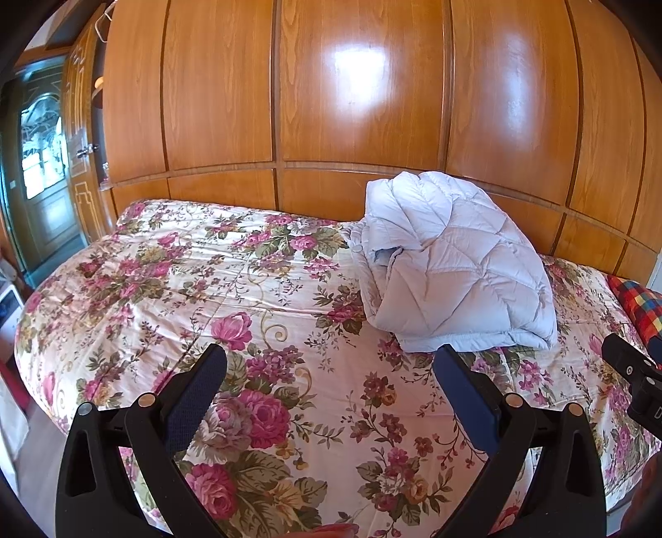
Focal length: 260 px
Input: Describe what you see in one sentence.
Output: A folded, pale quilted item sits on a bed with a flower-patterned cover, against a shiny wooden panelled wall, with a doorway at the left and black gripper parts in the foreground.
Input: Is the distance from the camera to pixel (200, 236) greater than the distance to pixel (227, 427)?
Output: yes
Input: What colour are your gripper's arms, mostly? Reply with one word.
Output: Black
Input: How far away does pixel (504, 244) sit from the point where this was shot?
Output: 290 millimeters from the camera.
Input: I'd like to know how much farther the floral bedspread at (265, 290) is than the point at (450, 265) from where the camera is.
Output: Roughly 118 millimeters.
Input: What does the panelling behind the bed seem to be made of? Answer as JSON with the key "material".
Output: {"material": "wood"}
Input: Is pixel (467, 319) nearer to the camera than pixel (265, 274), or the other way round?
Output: Pixel (467, 319), by the look of it.
